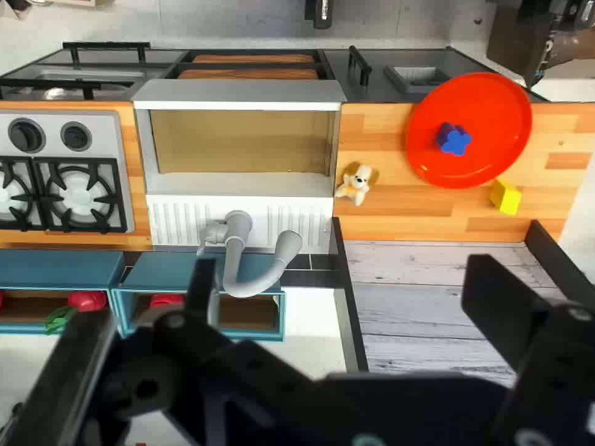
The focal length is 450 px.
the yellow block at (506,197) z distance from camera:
29.4 in
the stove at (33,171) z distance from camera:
29.3 in
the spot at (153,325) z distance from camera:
4.3 in
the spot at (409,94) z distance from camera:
30.9 in
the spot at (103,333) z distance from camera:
4.1 in
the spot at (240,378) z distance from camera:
3.3 in
